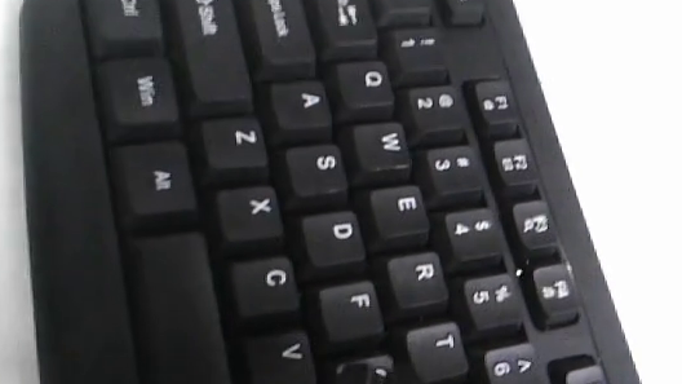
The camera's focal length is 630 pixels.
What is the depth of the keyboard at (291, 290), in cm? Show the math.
Real span ≈ 14.8 cm
Endpoints: (34, 290), (607, 290)
Span in pixels = 607 - 34 = 573 px
Depth = focal length · real span / span in pixels = 630 · 14.8 / 573 = 16.3 cm
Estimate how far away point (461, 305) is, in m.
0.165
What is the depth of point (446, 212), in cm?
17.2
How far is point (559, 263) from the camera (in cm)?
17.8
